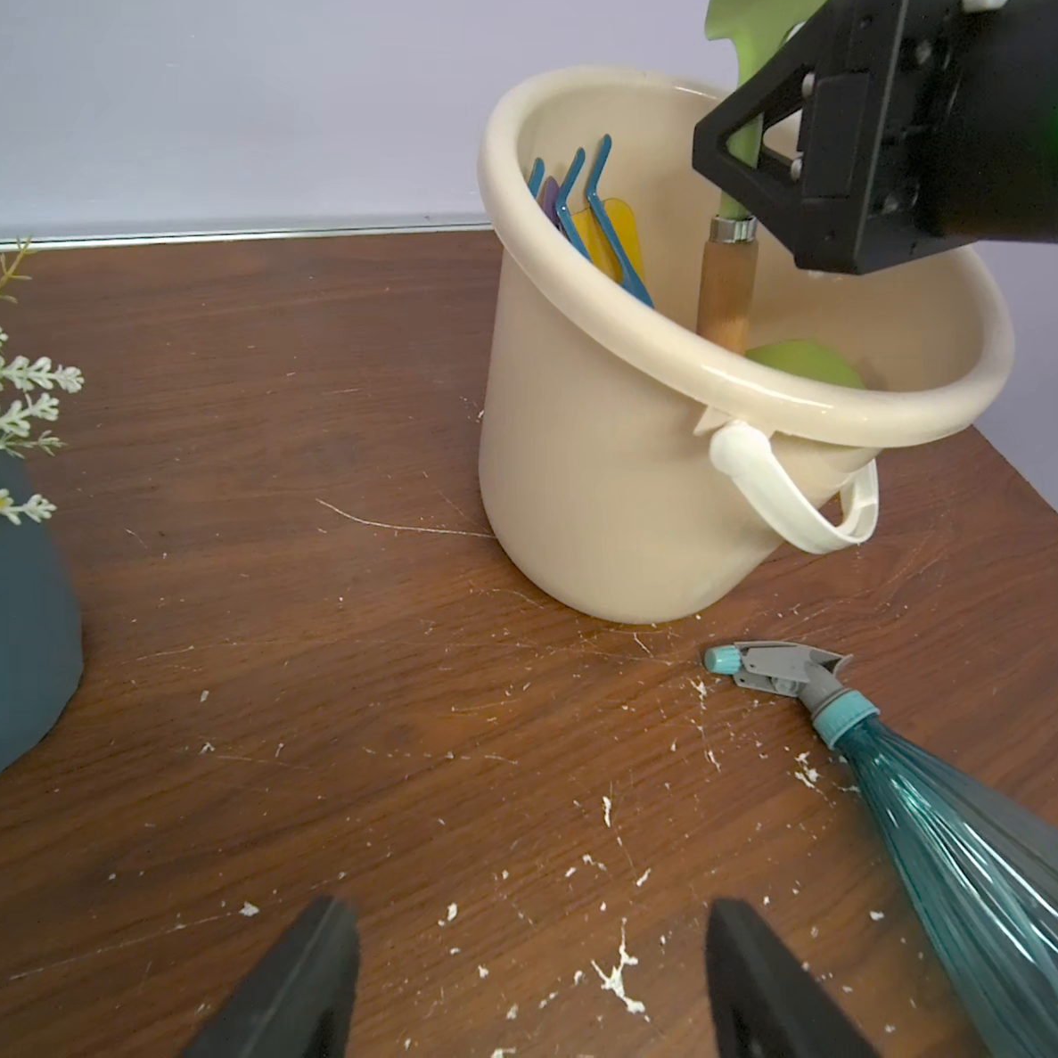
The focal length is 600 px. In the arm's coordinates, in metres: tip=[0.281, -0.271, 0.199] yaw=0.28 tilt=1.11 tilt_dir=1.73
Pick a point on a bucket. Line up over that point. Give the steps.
Bucket: at (661, 454)
Where the gripper would land: (409, 978)
Error right in the picture ≈ 0.061 m
Error up in the picture ≈ 0.143 m
Picture right, in the arm's axes = (cos(yaw), sin(yaw)) = (cos(0.28), sin(0.28)) = (0.961, 0.276)
Picture up, in the arm's axes = (-sin(yaw), cos(yaw)) = (-0.276, 0.961)
Move = error right * picture right + error up * picture up = 0.061 * (0.961, 0.276) + 0.143 * (-0.276, 0.961) = (0.019, 0.154) m
New position = tip + move = (0.281, -0.271) + (0.019, 0.154) = (0.300, -0.117) m
Distance to move = sqrt(0.019^2 + 0.154^2) = 0.155 m
Lined up before moving (within 0.02 m)? 0.155 >= 0.02, so no
